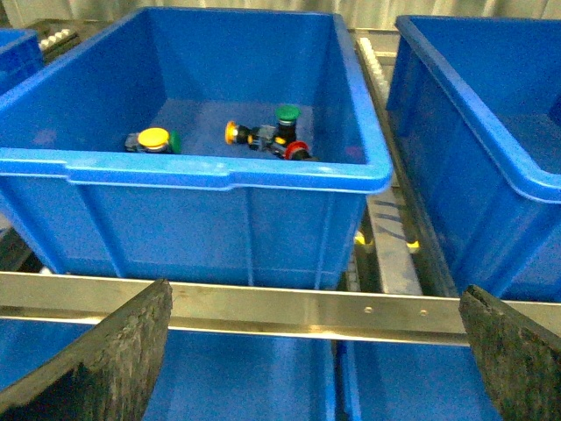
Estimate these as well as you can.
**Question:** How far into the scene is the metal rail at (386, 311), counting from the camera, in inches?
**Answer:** 13.4 inches

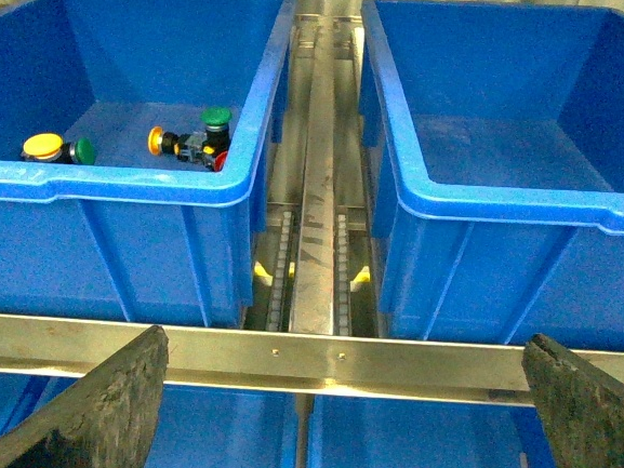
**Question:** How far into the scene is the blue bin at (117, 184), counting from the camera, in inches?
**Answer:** 9.9 inches

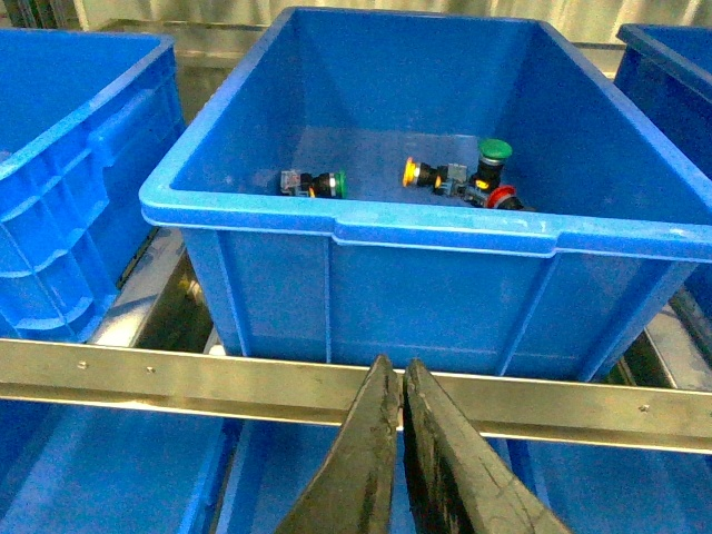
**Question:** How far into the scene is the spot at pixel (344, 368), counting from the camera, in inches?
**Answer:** 12.4 inches

